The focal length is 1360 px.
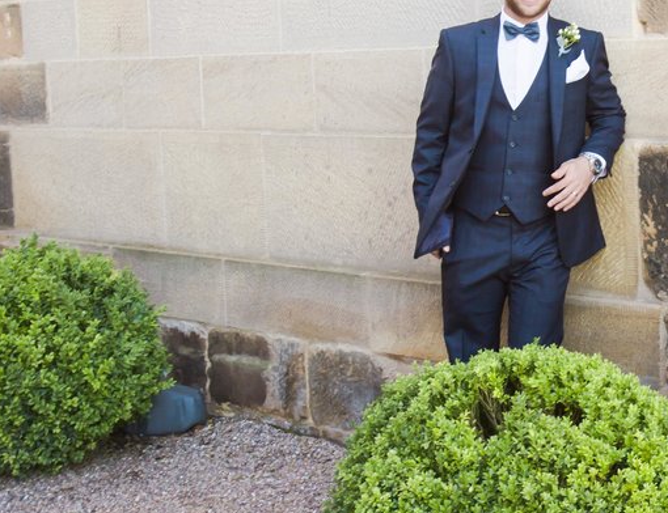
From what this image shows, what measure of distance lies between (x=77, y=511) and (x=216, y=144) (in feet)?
5.39

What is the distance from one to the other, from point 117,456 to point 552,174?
88.9 inches

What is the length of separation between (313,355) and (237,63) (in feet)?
4.02

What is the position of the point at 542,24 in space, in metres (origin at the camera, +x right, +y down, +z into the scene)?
(0.65, -0.72, 4.16)

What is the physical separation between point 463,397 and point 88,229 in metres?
3.20

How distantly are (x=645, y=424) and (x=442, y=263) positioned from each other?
1.19m

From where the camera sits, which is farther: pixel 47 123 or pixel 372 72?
pixel 47 123

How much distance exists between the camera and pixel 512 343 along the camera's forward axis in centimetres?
445

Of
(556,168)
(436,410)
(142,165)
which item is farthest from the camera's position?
(142,165)

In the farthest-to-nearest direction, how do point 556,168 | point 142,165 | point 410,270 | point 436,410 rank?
point 142,165
point 410,270
point 556,168
point 436,410

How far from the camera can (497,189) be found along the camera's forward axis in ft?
13.9

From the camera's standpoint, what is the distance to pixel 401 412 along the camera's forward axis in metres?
3.61

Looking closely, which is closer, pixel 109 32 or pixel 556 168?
pixel 556 168

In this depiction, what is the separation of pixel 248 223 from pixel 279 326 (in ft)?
1.46

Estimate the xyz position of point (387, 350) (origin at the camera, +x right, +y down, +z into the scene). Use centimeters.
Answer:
(20, 35, 513)

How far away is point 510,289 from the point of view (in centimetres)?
439

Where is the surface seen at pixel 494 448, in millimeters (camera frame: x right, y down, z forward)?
(402, 481, 3380)

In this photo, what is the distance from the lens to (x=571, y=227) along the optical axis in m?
4.25

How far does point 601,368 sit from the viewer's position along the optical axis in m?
3.55

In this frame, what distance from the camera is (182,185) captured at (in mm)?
5851

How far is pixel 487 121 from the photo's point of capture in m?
4.22

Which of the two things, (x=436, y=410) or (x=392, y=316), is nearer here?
(x=436, y=410)

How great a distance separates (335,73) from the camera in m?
5.16
